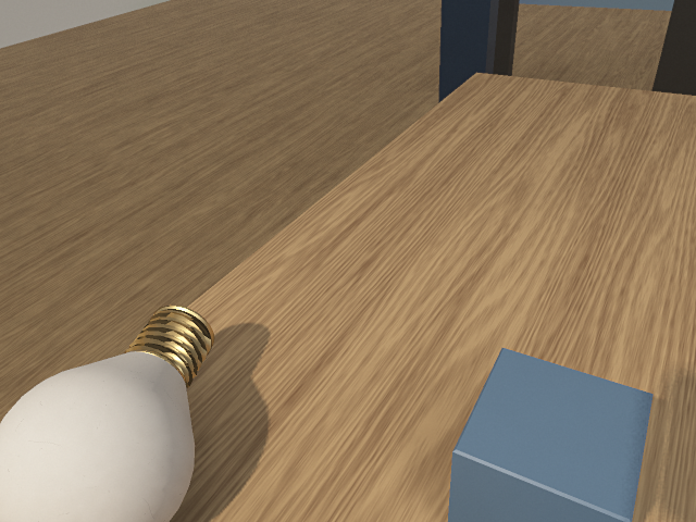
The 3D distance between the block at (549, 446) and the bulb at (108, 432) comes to 116mm.
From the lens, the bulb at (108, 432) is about 149mm away.
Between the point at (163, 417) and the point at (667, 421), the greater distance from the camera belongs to the point at (667, 421).
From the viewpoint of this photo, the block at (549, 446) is 147mm away.
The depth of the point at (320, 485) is 191mm.
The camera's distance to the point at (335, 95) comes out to 2834mm.
